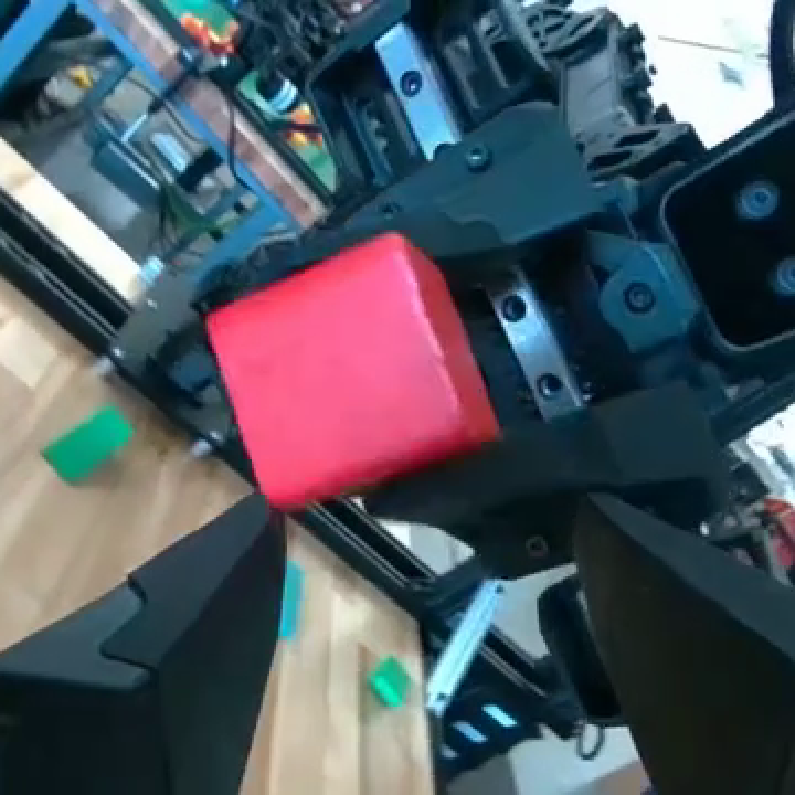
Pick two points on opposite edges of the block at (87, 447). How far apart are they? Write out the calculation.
True size ≈ 6.1 cm
Edges: (55, 469), (126, 421)
Size in the image = √((126 − 55)² + (469 − 421)²) = 86 px
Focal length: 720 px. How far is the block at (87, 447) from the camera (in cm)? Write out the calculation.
Depth = focal length × true size ÷ size in the image = 720 × 6.1 ÷ 86 = 51.1 cm
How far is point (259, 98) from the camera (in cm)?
153.0
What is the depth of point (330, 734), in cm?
54.0
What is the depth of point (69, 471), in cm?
48.7
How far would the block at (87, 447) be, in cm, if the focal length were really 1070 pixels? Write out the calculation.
Depth = focal length × true size ÷ size in the image = 1070 × 6.1 ÷ 86 = 75.9 cm
